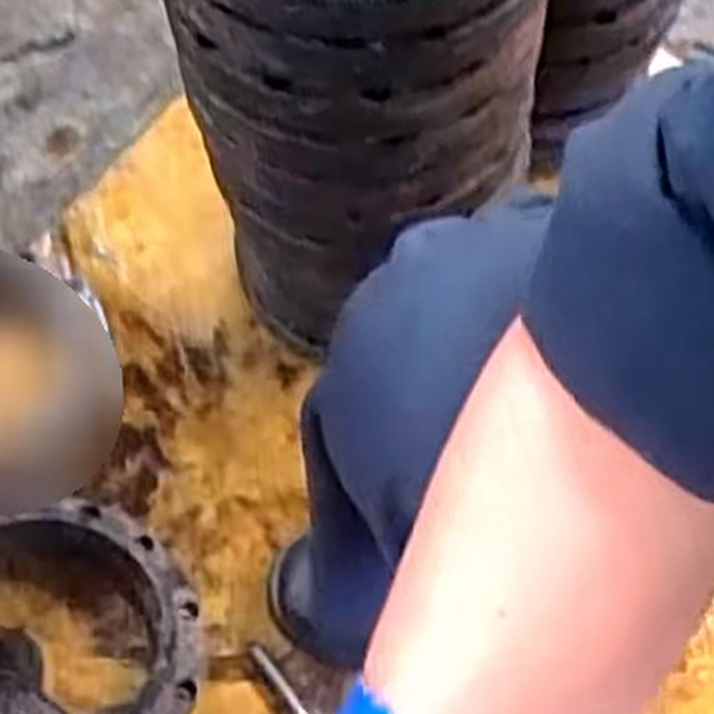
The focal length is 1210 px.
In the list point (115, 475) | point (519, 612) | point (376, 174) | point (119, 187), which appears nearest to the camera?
point (519, 612)

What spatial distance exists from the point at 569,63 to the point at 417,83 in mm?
262

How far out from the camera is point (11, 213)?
0.950m

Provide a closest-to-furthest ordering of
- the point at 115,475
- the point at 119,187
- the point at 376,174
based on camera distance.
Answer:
the point at 376,174
the point at 115,475
the point at 119,187

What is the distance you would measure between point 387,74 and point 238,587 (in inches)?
15.80

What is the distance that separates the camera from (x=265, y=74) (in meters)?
0.572

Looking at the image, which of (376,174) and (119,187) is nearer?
(376,174)

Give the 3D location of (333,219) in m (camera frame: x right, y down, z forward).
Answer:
(-0.013, -0.077, 0.681)

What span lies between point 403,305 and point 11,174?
2.246 ft

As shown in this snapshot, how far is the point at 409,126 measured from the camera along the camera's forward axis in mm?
594

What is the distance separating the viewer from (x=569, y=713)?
0.292 m

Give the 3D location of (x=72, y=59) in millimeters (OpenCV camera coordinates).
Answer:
(-239, -251, 1027)

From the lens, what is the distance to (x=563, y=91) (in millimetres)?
822

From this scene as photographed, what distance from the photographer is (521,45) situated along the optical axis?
59.8 cm

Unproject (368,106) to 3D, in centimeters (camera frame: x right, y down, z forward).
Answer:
(0.5, -12.0, 57.5)

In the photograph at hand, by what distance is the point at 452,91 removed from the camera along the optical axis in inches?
22.81

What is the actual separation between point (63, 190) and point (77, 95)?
0.093 meters

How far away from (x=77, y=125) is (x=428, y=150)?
1.565ft

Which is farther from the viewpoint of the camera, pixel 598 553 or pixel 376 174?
pixel 376 174

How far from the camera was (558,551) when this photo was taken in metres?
0.291

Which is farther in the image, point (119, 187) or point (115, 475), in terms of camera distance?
point (119, 187)

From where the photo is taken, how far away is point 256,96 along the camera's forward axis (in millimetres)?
591

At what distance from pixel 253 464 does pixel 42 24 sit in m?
0.449
